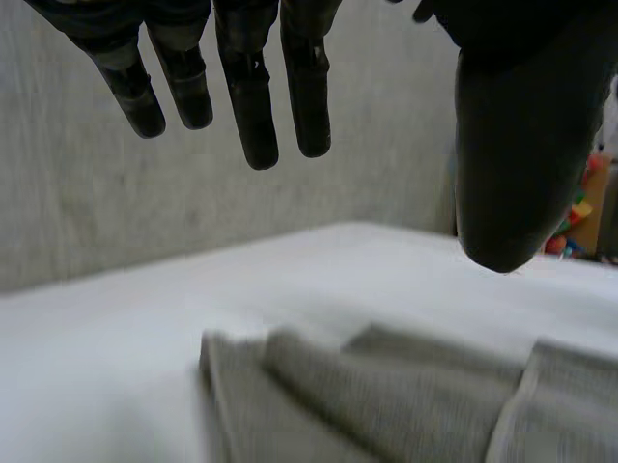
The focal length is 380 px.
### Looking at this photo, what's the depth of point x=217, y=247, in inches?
28.9 in

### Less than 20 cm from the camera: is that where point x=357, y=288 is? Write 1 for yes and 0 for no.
0

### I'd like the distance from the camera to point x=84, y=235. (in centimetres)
57.1 cm

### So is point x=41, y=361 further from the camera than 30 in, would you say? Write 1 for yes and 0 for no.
0

